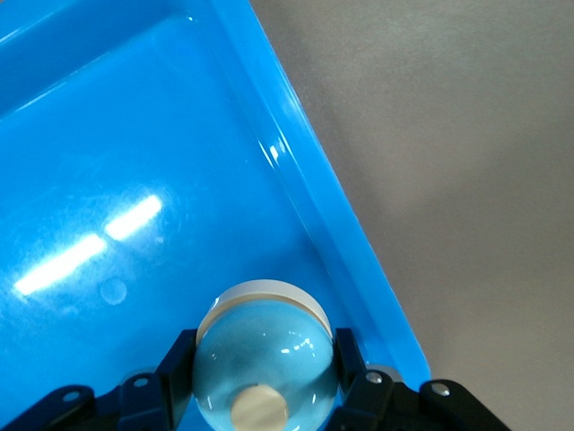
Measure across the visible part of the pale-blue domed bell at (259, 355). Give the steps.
Actual span: about 5.2 cm
Edge pixels: (195, 355), (334, 355)
Apparent span = 334 - 195 = 139 px
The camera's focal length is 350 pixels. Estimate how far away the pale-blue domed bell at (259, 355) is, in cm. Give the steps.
Depth = focal length * actual span / apparent span = 350 * 5.2 / 139 = 13.1 cm
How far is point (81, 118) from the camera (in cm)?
18.0
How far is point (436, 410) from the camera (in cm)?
9.6
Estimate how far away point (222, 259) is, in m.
0.19
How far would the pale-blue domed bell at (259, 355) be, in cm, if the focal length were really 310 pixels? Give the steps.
Depth = focal length * actual span / apparent span = 310 * 5.2 / 139 = 11.6 cm
